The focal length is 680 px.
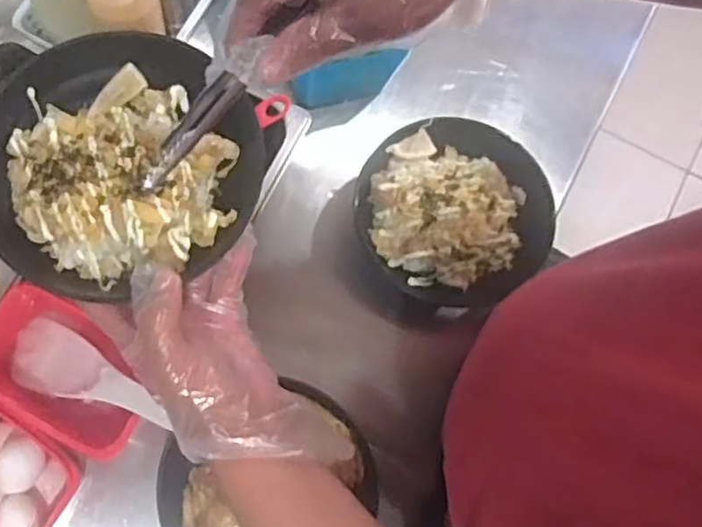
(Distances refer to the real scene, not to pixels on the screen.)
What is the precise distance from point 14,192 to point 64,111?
66 mm

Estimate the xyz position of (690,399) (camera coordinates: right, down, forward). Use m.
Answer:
(0.131, 0.053, 0.300)

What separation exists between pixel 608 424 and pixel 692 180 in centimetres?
152.7

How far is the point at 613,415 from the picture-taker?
33.1cm

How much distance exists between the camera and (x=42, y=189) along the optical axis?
0.40 metres

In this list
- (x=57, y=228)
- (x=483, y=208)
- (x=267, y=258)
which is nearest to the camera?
(x=57, y=228)

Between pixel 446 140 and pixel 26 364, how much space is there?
0.46 meters

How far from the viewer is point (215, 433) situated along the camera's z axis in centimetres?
37.1

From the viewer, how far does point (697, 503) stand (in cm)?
28.1

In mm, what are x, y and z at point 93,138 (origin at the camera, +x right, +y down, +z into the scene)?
(-163, -79, 407)

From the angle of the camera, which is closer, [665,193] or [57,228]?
[57,228]

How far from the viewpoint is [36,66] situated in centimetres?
41.9

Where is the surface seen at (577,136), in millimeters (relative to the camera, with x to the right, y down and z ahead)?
(407, -237, 1346)

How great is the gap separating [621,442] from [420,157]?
1.335ft

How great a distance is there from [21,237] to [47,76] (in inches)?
4.42

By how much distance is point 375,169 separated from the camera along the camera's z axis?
68.0 cm

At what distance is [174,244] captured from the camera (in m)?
0.41

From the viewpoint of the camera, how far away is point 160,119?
1.465 ft

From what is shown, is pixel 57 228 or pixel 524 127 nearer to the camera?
pixel 57 228

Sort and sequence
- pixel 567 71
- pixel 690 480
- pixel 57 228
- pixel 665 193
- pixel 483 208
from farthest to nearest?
1. pixel 665 193
2. pixel 567 71
3. pixel 483 208
4. pixel 57 228
5. pixel 690 480

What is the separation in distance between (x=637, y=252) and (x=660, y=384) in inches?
3.76

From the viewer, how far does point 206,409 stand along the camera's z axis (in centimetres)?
36.6
